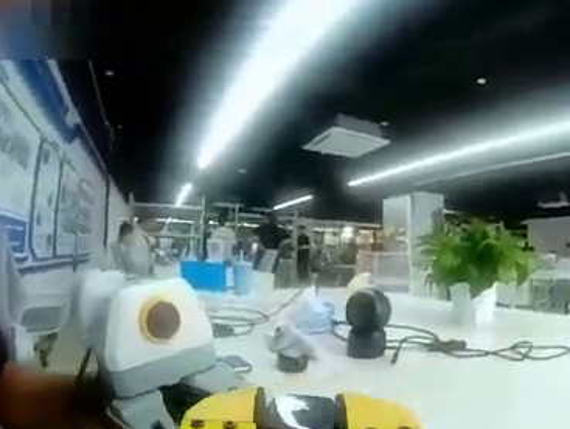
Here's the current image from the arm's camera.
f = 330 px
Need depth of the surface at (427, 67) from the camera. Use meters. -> 2.627 meters
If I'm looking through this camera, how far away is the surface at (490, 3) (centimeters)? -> 166.6 centimeters
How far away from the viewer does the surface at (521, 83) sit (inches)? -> 97.1 inches
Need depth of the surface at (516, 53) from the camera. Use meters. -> 2.089 meters
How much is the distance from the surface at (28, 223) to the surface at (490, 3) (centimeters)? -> 381.5 centimeters
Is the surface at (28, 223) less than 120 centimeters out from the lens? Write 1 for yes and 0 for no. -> 0
